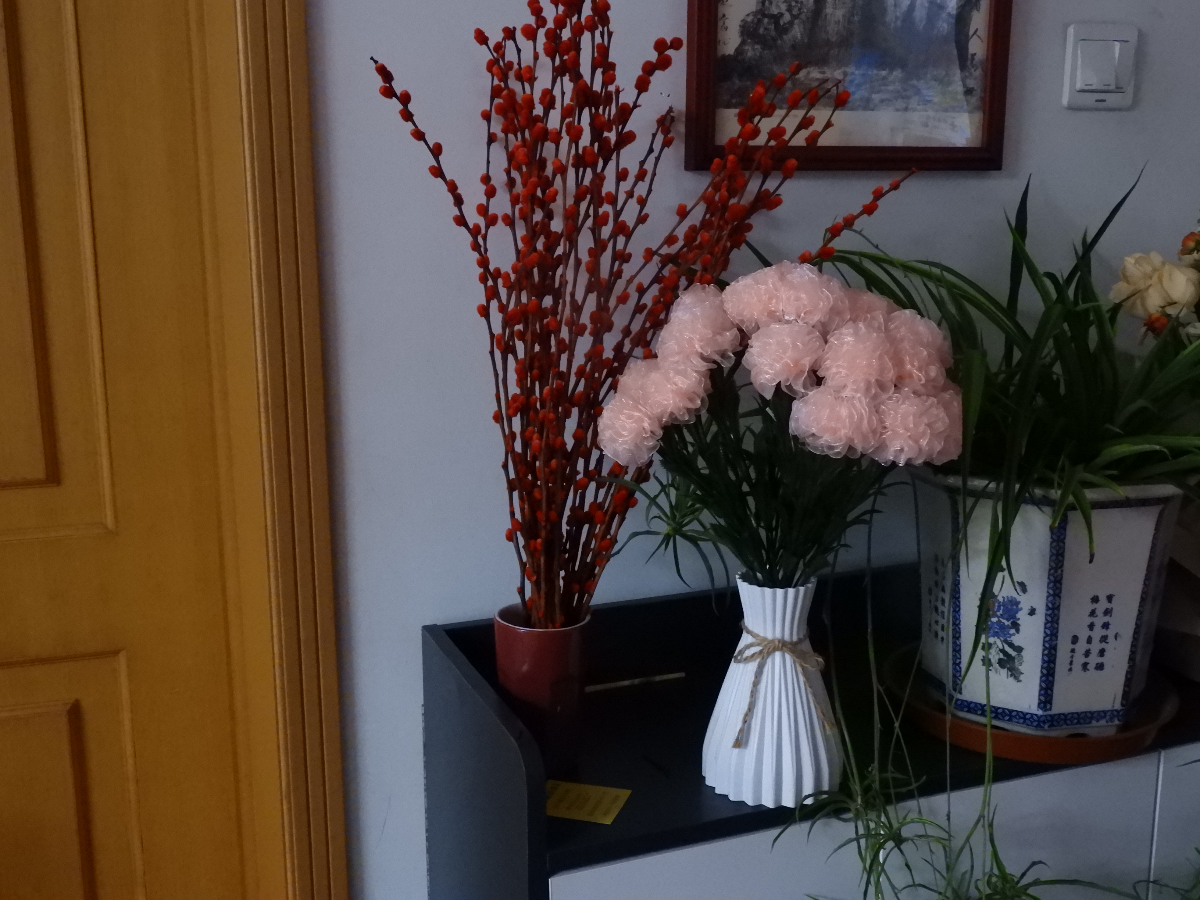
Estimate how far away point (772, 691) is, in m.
1.07
